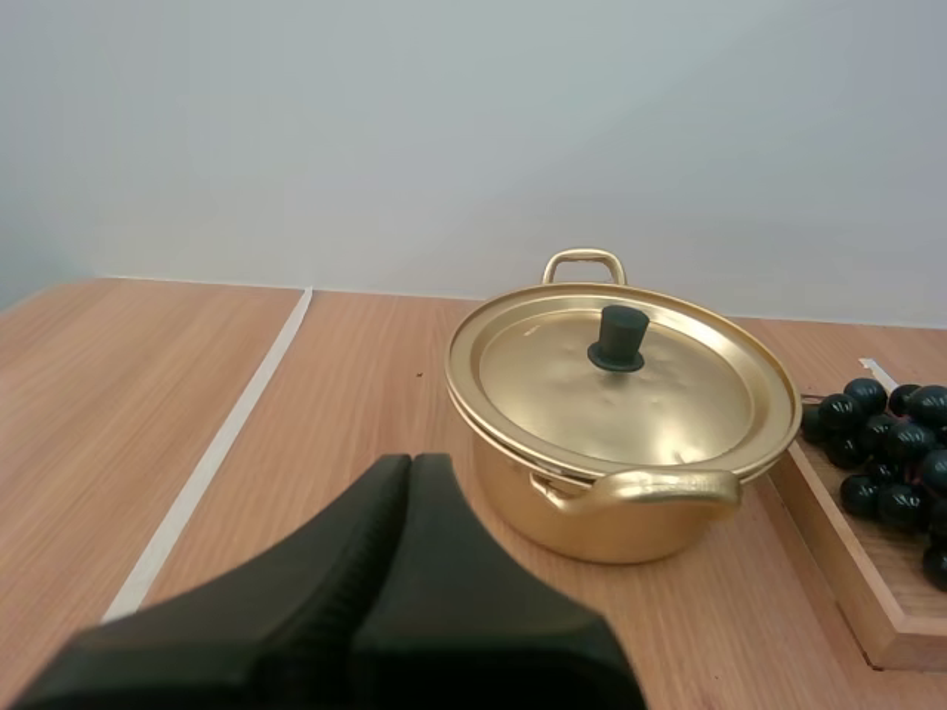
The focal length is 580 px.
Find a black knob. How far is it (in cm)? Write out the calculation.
Location: (620, 337)
Edge pixels: (613, 369), (622, 305)
Size in pixels = √((622 − 613)² + (369 − 305)²) = 65 px
Actual size ≈ 3.2 cm
Distance = focal length × actual size ÷ size in pixels = 580 × 3.2 ÷ 65 = 28.6 cm
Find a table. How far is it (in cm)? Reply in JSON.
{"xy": [179, 385], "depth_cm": 37.6}
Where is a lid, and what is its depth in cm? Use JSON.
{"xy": [622, 388], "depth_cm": 27.1}
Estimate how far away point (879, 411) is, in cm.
32.2
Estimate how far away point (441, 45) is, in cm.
39.6
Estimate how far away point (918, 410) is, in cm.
28.8
